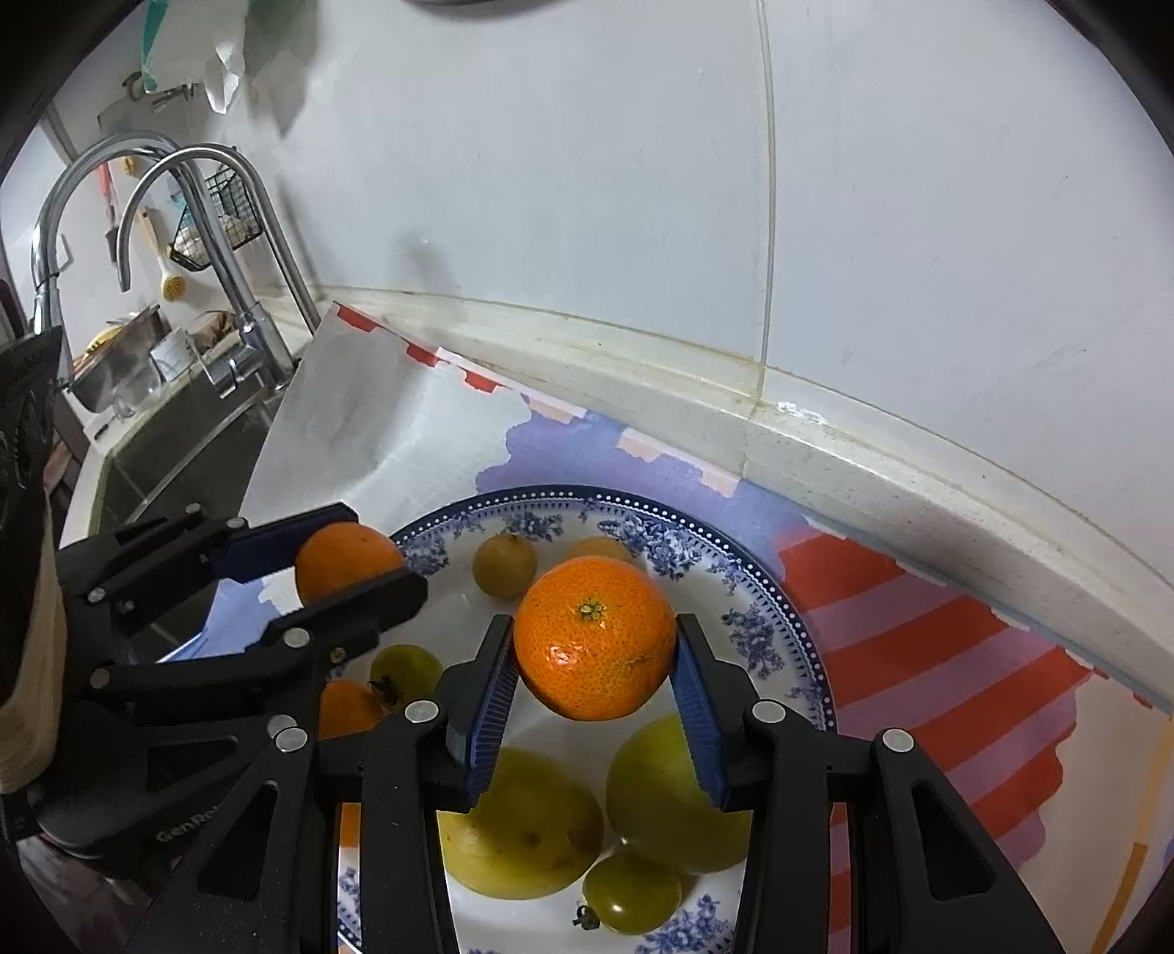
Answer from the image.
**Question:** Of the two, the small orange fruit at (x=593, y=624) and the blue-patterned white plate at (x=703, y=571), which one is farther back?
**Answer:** the blue-patterned white plate

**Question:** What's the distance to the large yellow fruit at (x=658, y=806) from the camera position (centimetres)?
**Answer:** 9.2 cm

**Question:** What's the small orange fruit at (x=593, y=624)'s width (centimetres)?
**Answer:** 3.8 cm

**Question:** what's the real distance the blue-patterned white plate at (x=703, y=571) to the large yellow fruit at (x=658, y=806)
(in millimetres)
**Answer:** 96 mm

